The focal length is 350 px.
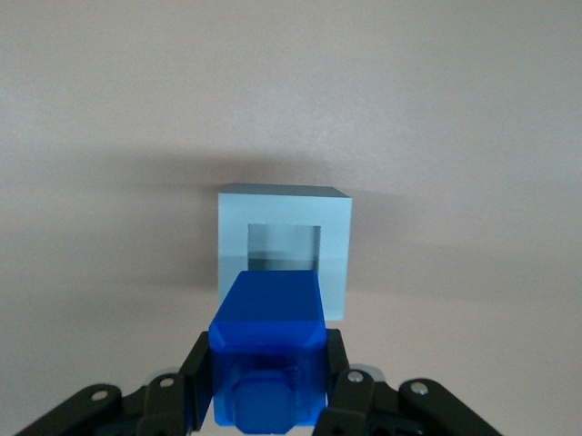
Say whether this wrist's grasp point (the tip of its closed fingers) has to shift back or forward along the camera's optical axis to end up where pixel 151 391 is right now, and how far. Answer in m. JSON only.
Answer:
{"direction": "back", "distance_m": 0.055}

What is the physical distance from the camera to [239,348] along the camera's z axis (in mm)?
135

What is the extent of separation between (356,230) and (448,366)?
175 mm

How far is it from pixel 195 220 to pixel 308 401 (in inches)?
8.41

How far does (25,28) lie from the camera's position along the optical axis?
280 mm

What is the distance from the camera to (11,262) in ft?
1.023

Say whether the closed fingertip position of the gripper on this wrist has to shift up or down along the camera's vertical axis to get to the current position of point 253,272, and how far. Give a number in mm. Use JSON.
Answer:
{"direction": "up", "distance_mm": 22}

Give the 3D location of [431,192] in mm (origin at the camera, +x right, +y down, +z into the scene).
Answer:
(126, -24, 323)

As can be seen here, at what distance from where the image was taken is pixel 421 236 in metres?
0.330

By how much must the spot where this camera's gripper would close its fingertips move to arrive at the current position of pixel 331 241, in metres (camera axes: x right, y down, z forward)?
(0.035, -0.038, 0.089)

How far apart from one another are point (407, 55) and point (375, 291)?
0.215 m

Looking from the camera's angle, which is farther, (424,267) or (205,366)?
(424,267)

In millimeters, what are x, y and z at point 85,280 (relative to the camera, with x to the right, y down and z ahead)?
(-192, 57, 318)

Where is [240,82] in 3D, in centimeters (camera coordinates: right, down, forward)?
(-4.6, -11.6, 29.7)

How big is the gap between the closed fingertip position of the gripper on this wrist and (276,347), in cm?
2.0

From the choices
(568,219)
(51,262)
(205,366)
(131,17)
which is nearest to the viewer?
(205,366)

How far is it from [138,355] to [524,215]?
1.289 feet

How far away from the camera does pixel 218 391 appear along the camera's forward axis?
0.137 metres

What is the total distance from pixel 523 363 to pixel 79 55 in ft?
1.668

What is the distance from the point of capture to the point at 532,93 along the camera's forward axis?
12.30 inches

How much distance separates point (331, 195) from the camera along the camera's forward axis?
24.9 cm

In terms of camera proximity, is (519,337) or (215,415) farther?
(519,337)

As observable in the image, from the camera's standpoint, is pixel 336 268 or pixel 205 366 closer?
pixel 205 366

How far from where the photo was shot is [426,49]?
301mm

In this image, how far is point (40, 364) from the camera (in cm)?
33.0

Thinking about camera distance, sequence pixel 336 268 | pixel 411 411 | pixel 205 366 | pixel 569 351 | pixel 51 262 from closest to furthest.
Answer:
pixel 411 411, pixel 205 366, pixel 336 268, pixel 51 262, pixel 569 351
